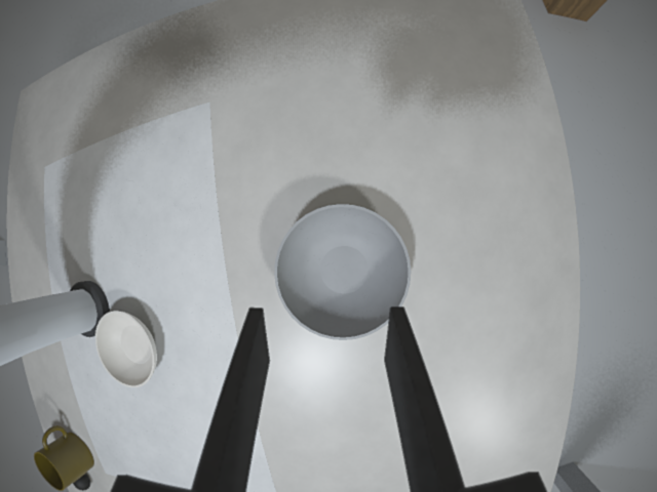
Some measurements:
Want to know: the spot at pixel column 167, row 156 or the bowl near column 342, row 272, nearer the gripper tips?
1: the bowl near column 342, row 272
2: the spot at pixel column 167, row 156
Answer: 1: the bowl near column 342, row 272
how should the end effector move to reach the spot at pixel column 182, row 357, relative to itself
1: 20.3 cm left / 24.7 cm up / 25.1 cm forward
2: 20.3 cm right / 24.7 cm down / 25.1 cm forward
3: 20.3 cm right / 24.7 cm up / 25.1 cm forward
4: 20.3 cm left / 24.7 cm down / 25.1 cm forward
Answer: 4: 20.3 cm left / 24.7 cm down / 25.1 cm forward
my fingertips and the spot at pixel column 527, row 233, less than 24 cm apart?
1: Yes
2: No
Answer: 2: No
